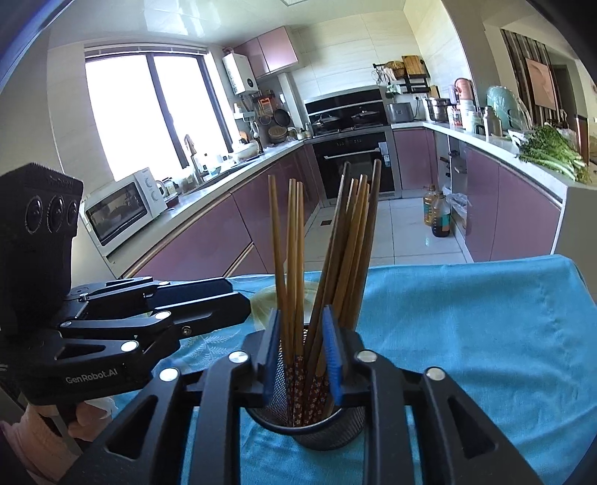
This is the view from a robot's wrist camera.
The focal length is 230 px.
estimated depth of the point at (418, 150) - 1.85 meters
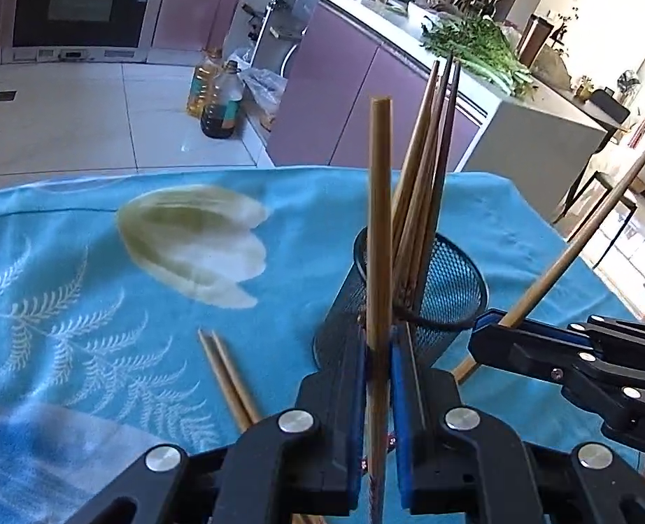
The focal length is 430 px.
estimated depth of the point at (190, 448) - 0.23 meters
